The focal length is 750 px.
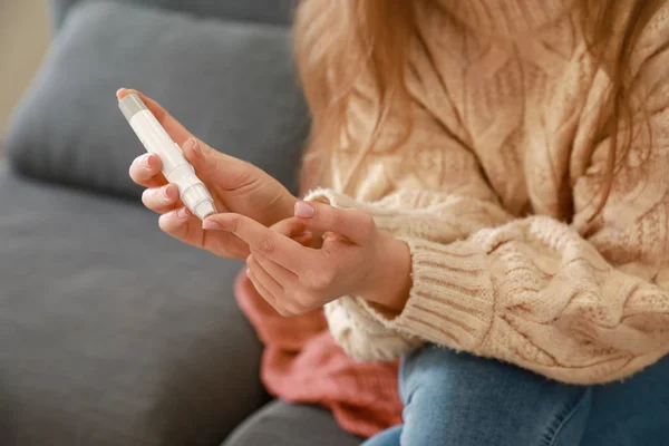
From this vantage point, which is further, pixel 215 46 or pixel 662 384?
pixel 215 46

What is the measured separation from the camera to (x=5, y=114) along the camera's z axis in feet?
7.34

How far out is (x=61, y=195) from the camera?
1.47m

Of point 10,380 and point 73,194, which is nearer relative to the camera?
point 10,380

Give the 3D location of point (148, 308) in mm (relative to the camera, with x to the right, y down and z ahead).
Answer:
(-275, 127, 1111)

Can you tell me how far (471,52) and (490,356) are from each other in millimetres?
358

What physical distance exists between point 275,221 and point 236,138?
62cm

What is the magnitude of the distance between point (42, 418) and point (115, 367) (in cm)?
11

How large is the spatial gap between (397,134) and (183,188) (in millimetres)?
362

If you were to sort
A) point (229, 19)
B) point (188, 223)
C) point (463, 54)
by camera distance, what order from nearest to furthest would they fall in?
point (188, 223) < point (463, 54) < point (229, 19)

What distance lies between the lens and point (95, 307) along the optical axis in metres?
1.11

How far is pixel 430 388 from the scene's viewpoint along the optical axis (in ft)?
2.35

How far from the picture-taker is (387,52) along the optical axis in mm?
864

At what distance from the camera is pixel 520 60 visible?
2.74 ft

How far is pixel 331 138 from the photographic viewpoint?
36.1 inches

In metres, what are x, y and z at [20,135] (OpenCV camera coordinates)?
(-0.62, -0.17, 1.49)

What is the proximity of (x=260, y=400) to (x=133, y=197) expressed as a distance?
1.72ft

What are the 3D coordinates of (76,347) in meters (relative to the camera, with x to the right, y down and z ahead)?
(-0.36, 0.17, 1.03)

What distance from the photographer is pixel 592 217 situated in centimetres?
78

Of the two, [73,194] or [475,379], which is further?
[73,194]

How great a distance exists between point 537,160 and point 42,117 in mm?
1024

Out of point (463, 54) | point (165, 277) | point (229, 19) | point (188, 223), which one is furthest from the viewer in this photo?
point (229, 19)

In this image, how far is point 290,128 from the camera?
1288mm
